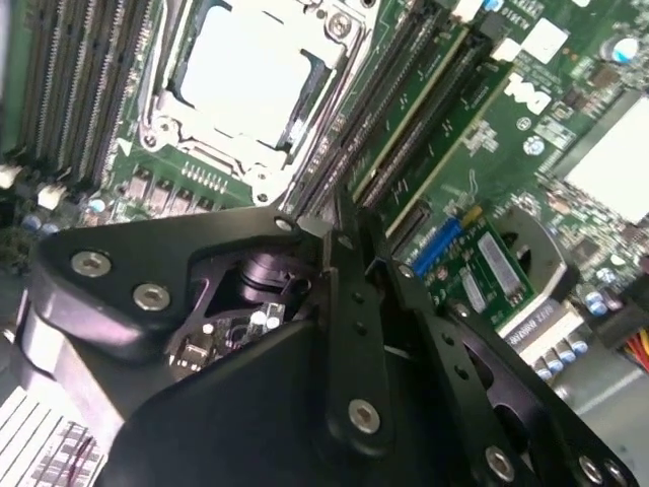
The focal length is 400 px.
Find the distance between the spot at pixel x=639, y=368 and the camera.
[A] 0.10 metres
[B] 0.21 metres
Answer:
[B]
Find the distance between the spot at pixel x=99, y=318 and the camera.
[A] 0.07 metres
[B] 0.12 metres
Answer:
[A]
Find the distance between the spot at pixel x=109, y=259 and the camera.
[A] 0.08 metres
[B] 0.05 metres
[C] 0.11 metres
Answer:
[A]
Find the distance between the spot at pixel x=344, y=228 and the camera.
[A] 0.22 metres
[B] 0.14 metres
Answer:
[B]
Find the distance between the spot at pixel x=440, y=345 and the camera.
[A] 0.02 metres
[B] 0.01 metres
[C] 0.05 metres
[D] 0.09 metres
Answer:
[D]
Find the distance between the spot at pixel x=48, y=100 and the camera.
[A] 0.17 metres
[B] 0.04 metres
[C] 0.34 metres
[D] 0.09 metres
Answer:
[A]
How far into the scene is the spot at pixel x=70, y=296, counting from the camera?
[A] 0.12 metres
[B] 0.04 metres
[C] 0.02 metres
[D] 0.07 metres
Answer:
[D]
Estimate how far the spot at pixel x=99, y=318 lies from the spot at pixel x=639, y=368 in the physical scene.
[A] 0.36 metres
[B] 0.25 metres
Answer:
[B]
